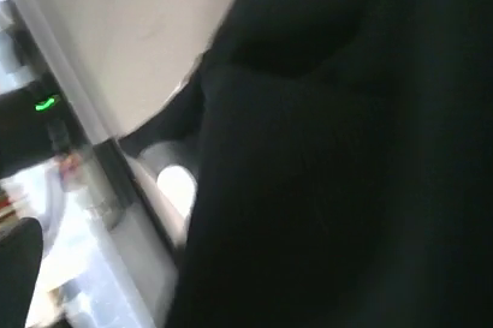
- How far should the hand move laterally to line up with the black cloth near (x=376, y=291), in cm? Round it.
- 5 cm right
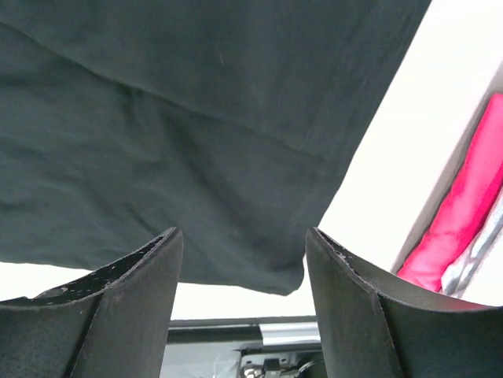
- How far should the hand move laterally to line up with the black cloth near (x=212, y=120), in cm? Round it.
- 2 cm left
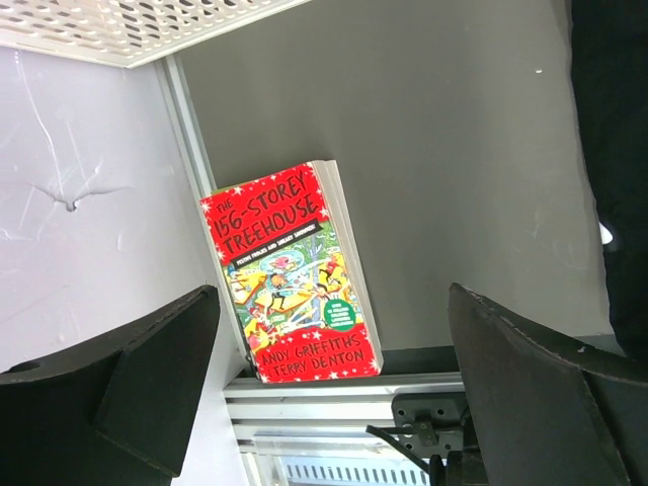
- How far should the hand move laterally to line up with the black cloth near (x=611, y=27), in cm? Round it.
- 20 cm right
